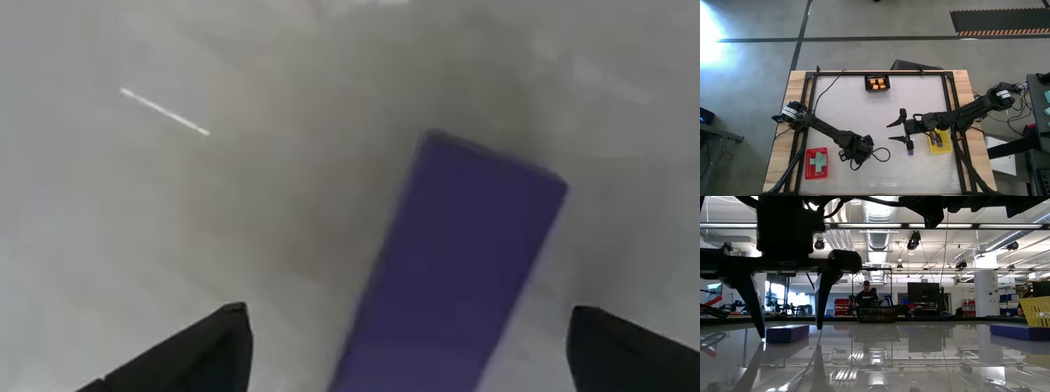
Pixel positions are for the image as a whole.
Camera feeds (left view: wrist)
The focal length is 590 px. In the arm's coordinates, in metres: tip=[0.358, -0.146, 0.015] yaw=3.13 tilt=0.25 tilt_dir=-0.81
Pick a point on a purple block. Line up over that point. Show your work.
Purple block: at (431, 335)
Spot straight below the gripper: (414, 330)
Error right in the image ≈ 0.004 m
Error up in the image ≈ 0.001 m
Image right, in the arm's axes = (cos(yaw), sin(yaw)) = (cos(3.13), sin(3.13)) = (-1.000, 0.012)
Image up, in the arm's axes = (-sin(yaw), cos(yaw)) = (-0.012, -1.000)
Move = error right × image right + error up × image up = 0.004 × (-1.000, 0.012) + 0.001 × (-0.012, -1.000) = (-0.004, -0.001) m
Target = tip + move = (0.358, -0.146) + (-0.004, -0.001) = (0.354, -0.147) m
Distance to move = √((-0.004)² + (-0.001)²) = 0.004 m
Lined up to begin with (within 0.02 m)? 0.004 < 0.02, so yes
